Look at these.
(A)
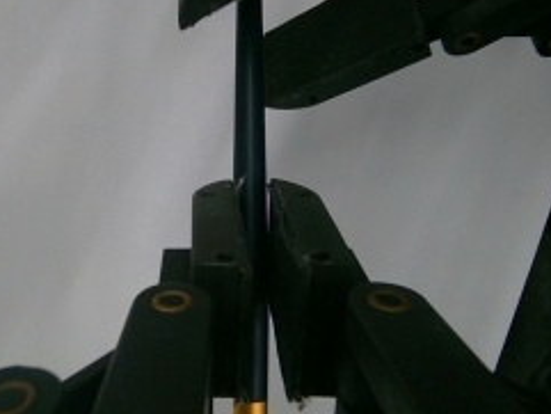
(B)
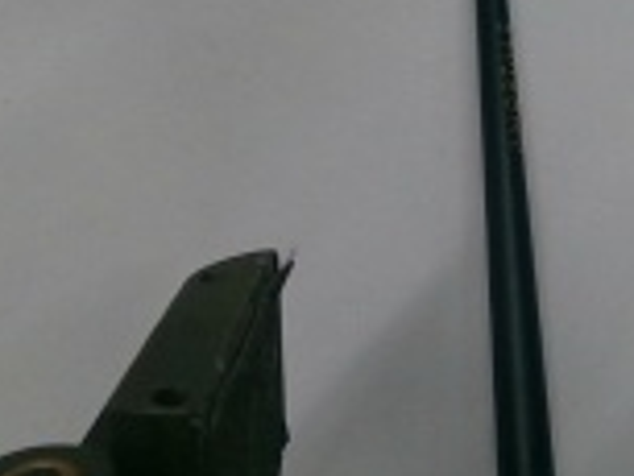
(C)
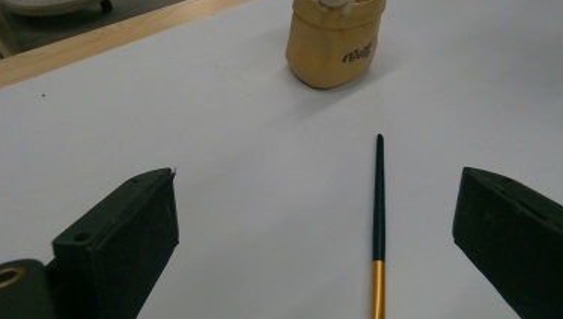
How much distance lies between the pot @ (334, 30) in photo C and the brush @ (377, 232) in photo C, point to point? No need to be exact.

6 inches

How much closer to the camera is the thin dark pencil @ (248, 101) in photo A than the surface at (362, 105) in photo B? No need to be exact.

2 inches

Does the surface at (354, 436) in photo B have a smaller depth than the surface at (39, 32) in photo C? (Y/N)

Y

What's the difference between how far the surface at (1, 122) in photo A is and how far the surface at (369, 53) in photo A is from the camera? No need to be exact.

2 inches

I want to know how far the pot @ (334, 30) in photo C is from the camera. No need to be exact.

10 inches

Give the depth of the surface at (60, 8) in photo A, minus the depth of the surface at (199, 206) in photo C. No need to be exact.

-2 inches

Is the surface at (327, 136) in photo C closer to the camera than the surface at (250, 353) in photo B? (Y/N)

N

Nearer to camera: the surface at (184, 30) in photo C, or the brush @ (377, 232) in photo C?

the brush @ (377, 232) in photo C

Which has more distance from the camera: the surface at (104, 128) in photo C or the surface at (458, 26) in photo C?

the surface at (458, 26) in photo C

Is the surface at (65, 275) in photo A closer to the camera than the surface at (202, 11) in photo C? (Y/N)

Y

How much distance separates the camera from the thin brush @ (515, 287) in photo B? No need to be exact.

5 inches

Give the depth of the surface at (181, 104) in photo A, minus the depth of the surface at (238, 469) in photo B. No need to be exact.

4 inches

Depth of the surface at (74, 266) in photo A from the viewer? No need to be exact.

7 inches

